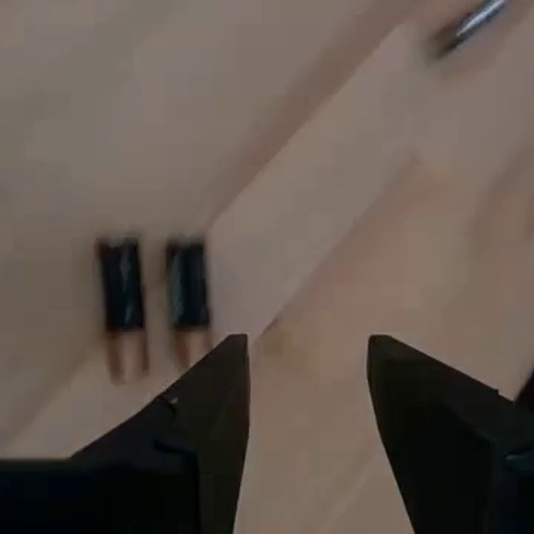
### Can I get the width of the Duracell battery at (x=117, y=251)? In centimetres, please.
1.4

